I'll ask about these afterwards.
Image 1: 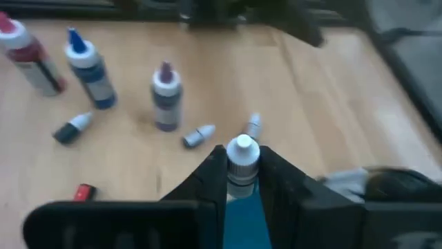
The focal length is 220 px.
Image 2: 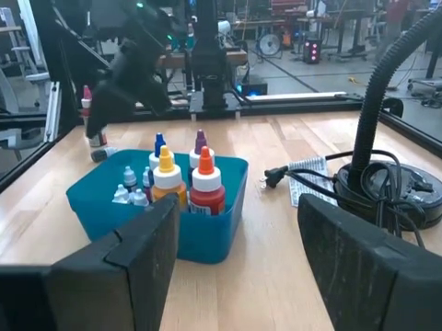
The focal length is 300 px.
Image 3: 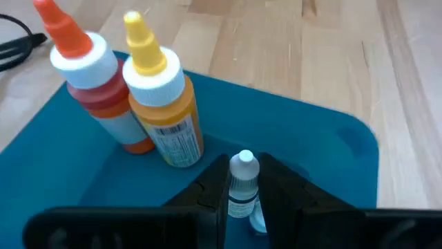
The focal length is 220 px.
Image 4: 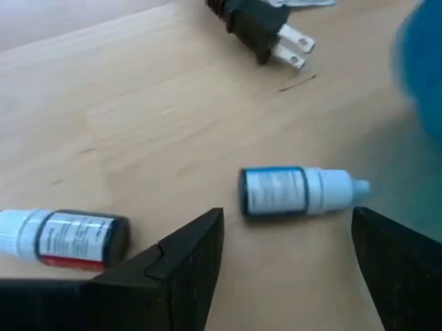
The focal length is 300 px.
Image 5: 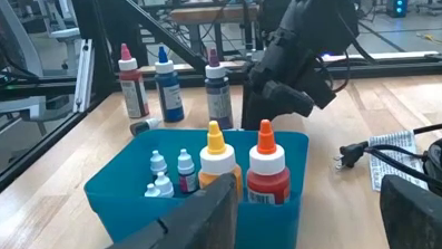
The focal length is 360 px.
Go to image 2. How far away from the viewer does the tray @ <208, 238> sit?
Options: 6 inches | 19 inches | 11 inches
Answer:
11 inches
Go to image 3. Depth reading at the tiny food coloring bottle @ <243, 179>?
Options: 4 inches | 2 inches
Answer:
4 inches
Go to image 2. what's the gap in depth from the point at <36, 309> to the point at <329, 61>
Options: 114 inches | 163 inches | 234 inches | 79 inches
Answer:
163 inches
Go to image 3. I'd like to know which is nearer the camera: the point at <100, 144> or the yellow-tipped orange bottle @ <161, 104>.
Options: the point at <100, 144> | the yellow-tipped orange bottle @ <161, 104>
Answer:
the yellow-tipped orange bottle @ <161, 104>
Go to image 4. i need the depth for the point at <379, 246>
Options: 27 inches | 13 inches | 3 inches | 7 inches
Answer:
3 inches
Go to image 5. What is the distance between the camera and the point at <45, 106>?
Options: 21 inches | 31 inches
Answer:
31 inches
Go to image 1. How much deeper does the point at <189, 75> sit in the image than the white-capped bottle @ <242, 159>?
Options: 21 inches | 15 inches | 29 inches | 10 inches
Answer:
10 inches
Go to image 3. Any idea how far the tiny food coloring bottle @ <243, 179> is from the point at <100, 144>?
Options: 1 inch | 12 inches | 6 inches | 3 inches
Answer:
6 inches
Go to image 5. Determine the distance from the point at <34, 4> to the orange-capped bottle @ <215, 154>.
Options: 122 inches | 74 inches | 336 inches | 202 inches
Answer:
202 inches
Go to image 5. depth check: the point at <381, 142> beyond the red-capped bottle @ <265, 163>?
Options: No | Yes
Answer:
Yes
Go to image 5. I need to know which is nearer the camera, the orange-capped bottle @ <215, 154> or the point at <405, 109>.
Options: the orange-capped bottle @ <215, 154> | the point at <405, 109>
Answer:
the orange-capped bottle @ <215, 154>
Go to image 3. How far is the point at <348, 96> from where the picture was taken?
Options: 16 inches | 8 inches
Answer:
8 inches
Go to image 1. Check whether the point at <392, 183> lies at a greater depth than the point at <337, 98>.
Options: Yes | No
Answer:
No
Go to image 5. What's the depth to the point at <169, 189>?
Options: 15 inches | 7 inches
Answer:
15 inches
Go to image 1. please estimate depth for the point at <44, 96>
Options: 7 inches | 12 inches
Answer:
12 inches
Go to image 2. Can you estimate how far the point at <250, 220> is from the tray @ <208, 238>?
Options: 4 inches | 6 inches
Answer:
4 inches
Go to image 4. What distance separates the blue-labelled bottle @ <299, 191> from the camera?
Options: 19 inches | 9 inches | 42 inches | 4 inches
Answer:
4 inches
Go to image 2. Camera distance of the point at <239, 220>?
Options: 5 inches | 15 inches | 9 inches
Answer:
15 inches
